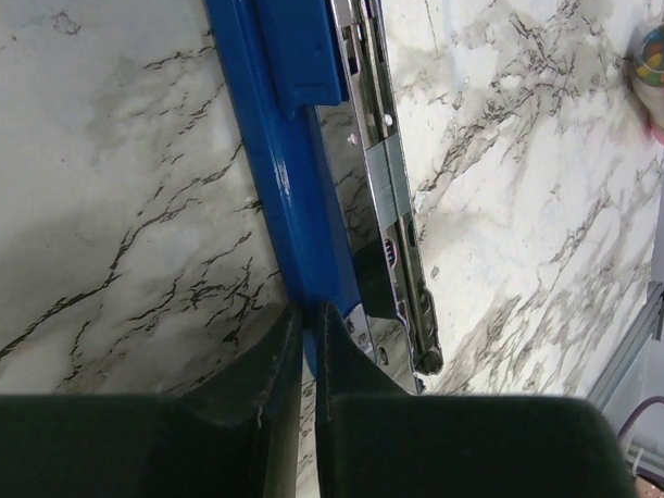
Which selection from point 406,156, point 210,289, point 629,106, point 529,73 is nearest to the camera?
point 210,289

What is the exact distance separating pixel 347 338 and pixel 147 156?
0.063m

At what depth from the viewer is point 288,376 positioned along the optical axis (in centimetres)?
8.7

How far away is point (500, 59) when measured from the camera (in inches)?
8.11

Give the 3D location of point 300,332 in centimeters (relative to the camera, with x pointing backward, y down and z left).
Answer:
(-11.6, 2.1, 0.8)

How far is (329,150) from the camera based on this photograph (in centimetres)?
12.4

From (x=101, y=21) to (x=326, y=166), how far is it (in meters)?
0.061

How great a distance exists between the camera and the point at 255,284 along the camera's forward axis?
0.141 m

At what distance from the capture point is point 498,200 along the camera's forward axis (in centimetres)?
23.4

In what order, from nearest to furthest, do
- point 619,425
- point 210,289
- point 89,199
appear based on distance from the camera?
1. point 89,199
2. point 210,289
3. point 619,425

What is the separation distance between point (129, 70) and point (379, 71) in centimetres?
5.7

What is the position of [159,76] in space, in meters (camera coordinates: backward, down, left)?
(-0.108, -0.039, 0.040)

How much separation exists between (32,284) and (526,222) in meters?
0.239

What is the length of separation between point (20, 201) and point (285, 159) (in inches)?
2.43

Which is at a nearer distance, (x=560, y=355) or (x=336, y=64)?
(x=336, y=64)

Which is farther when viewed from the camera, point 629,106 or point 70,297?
point 629,106

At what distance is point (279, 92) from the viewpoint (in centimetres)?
11.9

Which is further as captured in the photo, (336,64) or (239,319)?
(239,319)

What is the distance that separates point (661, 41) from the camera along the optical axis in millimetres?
300

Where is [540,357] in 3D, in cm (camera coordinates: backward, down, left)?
(-33.2, 7.7, -14.8)

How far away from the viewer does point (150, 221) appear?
0.114 metres

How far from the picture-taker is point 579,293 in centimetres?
36.2
